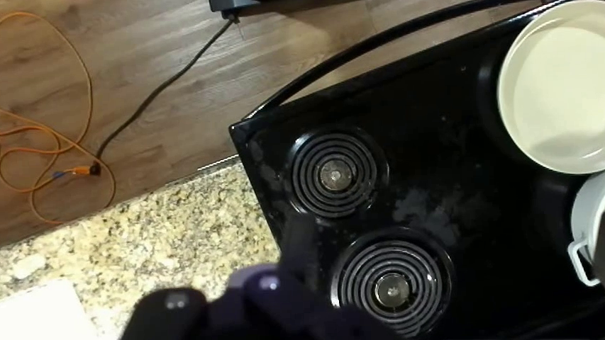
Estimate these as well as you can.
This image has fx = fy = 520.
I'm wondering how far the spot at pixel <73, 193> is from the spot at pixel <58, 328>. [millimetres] 849
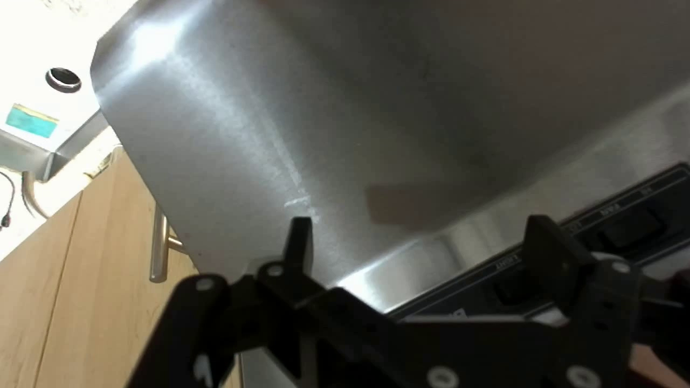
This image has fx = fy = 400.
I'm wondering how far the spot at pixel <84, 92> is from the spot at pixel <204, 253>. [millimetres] 1242
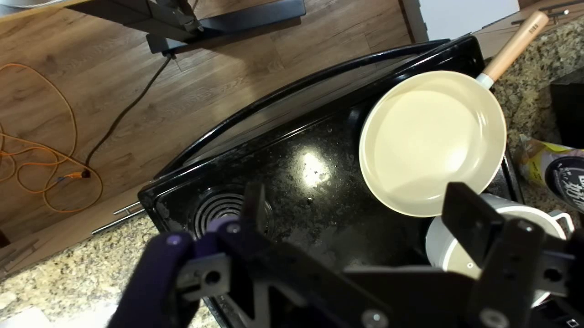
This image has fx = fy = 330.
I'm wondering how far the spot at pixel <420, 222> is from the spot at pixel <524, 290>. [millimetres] 713
